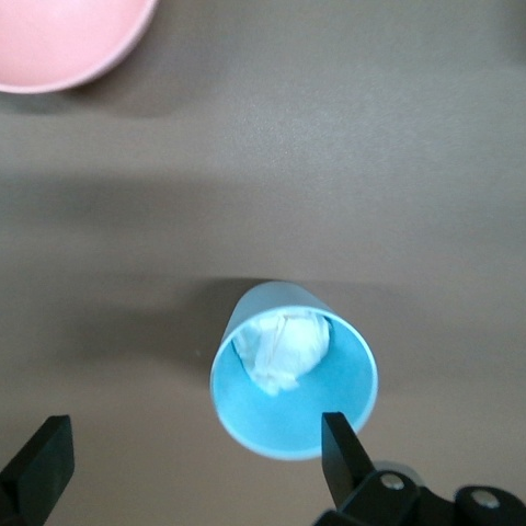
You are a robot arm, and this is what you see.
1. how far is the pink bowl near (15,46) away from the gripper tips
It's 22cm.
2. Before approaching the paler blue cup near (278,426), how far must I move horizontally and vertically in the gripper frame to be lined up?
It's 4cm to the right and 3cm down in the gripper's frame.
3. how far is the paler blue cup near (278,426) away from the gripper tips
It's 7cm.
